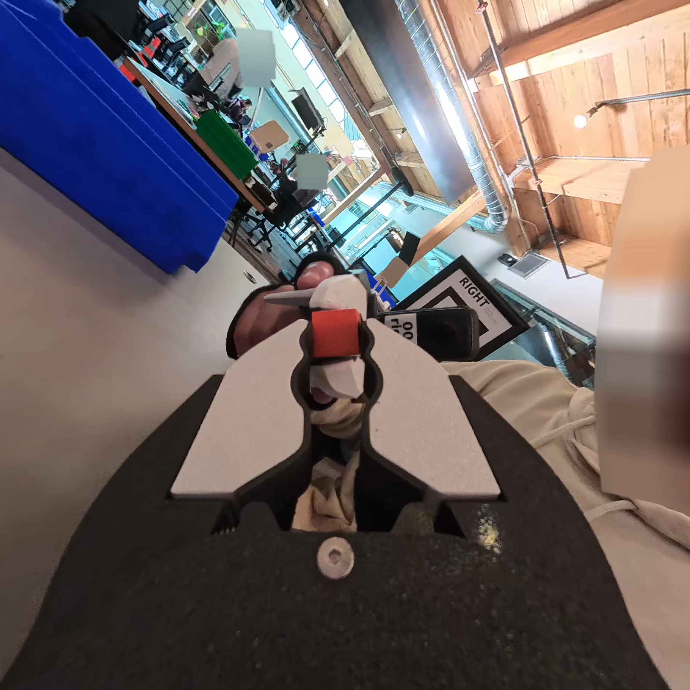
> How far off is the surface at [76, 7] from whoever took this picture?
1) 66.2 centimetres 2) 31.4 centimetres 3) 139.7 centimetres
3
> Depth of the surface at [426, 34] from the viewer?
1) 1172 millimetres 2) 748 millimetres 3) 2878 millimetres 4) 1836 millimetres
3
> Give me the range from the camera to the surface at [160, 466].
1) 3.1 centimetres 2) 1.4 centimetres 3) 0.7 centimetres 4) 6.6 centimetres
4
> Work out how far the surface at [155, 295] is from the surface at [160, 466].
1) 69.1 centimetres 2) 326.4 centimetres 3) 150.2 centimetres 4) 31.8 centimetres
4
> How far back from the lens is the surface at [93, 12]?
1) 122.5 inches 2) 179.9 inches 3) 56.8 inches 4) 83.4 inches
3
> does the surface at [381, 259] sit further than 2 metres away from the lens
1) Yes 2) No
1
